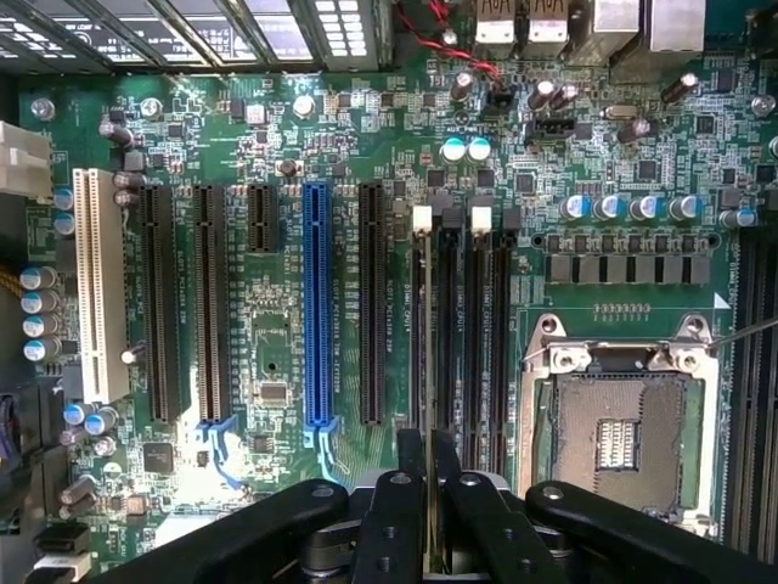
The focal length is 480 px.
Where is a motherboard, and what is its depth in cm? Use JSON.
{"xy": [311, 267], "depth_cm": 17.6}
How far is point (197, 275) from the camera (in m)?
0.177
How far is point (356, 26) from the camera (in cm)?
14.3
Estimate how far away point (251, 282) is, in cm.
18.6
